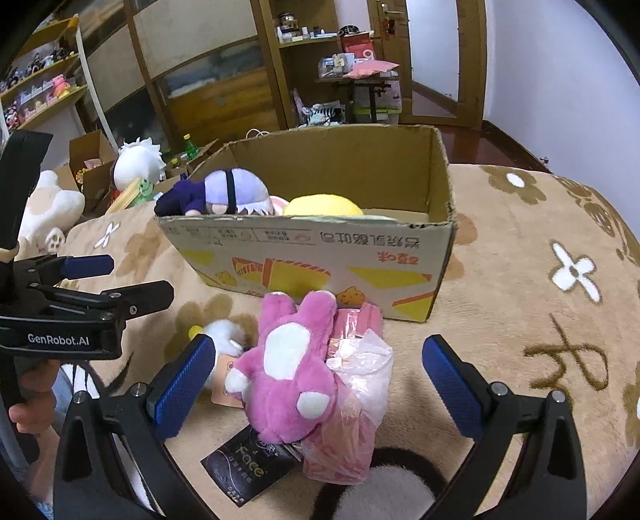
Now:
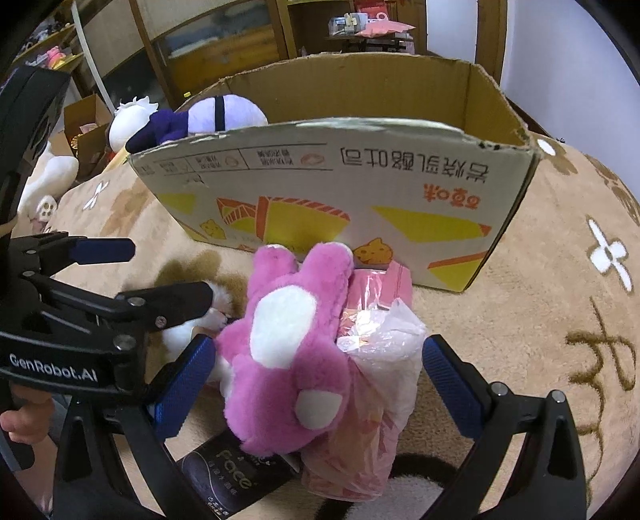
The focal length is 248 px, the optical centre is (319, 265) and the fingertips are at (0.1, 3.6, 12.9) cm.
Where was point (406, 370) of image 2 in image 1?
[377, 381]
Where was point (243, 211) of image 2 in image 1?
[253, 267]
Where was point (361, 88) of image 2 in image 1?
[343, 154]
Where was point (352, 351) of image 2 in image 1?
[336, 368]
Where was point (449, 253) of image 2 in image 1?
[404, 294]
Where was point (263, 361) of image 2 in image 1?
[273, 375]
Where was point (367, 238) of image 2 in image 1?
[345, 286]
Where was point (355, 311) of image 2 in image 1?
[338, 339]
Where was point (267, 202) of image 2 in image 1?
[271, 262]
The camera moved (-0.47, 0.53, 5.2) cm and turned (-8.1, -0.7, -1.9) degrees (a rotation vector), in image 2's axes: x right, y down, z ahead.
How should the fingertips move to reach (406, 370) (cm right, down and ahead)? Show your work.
Same point in image 1: (377, 381)
Lens distortion: too large to triangulate
Depth by eye ≈ 11.1 cm
Right of the camera ≈ 4.4 cm
Down from the camera ≈ 5.3 cm
Offset = (right, down, depth) - fingertips = (4.4, 5.3, 11.1) - (0.1, 3.6, 12.9) = (4.3, 1.7, -1.8) cm
Between the fingers? maybe
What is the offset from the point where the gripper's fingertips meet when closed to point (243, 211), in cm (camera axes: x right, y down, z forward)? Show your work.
Same point in image 1: (253, 267)
Lens distortion: too large to triangulate
Depth by eye ≈ 14.5 cm
Right of the camera ≈ -4.7 cm
Down from the camera ≈ -3.3 cm
Offset = (right, down, depth) - fingertips = (-4.7, -3.3, 14.5) - (0.1, 3.6, 12.9) = (-4.8, -6.9, 1.6) cm
Between the fingers? no
